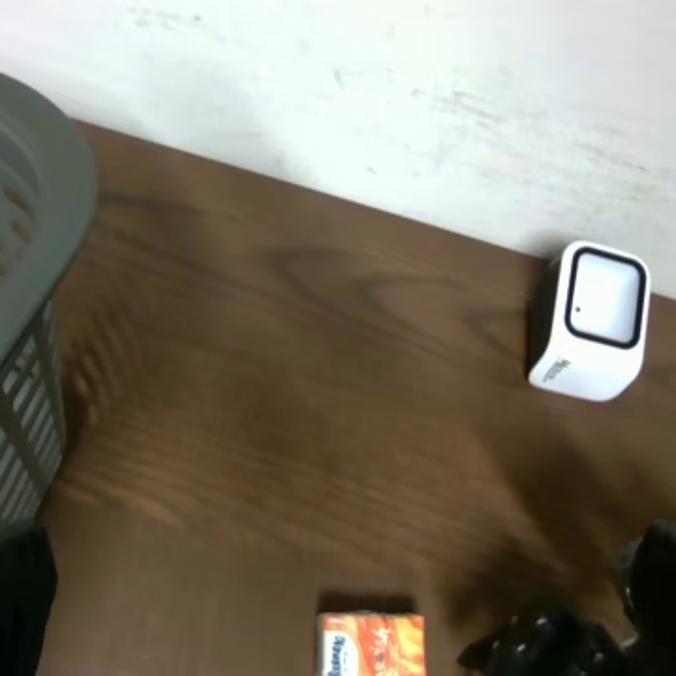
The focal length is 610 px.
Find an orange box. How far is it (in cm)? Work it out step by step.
Location: (374, 645)
Edge pixels: (320, 644), (423, 644)
Size in pixels = 423 - 320 = 103 px
Physical size ≈ 7.1 cm
Distance = focal length * physical size / size in pixels = 610 * 7.1 / 103 = 42.0 cm
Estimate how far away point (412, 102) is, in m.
0.53
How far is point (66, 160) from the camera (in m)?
0.24
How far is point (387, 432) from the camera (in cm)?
51.5
